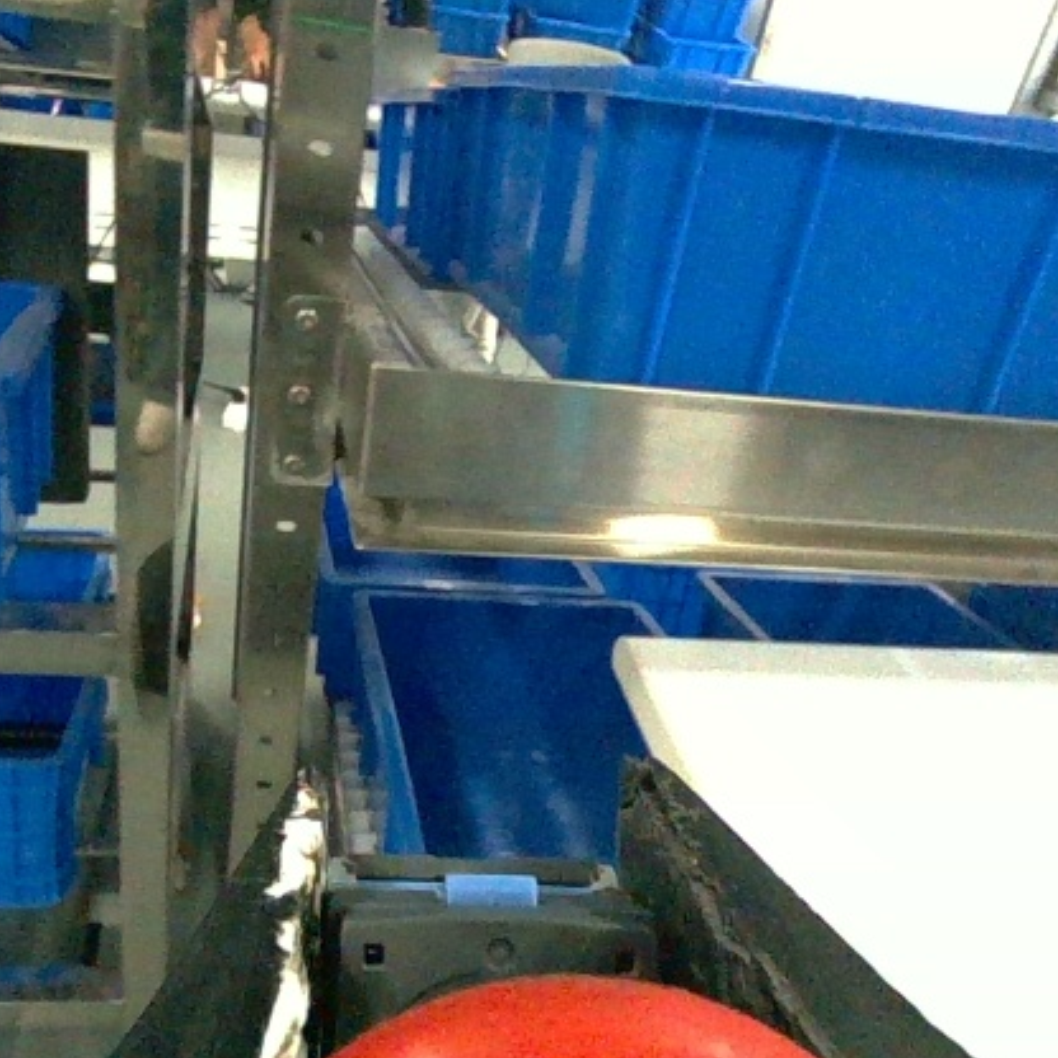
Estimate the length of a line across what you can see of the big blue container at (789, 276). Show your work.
Real size ≈ 15.2 cm
Edges: (779, 396), (806, 92)
Size in pixels = sqrt((806 - 779)^2 + (396 - 92)^2) = 305 px
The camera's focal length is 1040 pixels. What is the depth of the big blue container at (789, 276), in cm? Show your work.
Depth = focal length * real size / size in pixels = 1040 * 15.2 / 305 = 51.8 cm
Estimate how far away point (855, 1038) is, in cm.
6.5
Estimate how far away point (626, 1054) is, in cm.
6.6
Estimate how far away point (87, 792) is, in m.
0.997
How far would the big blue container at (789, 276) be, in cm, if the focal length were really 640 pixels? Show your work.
Depth = focal length * real size / size in pixels = 640 * 15.2 / 305 = 31.9 cm
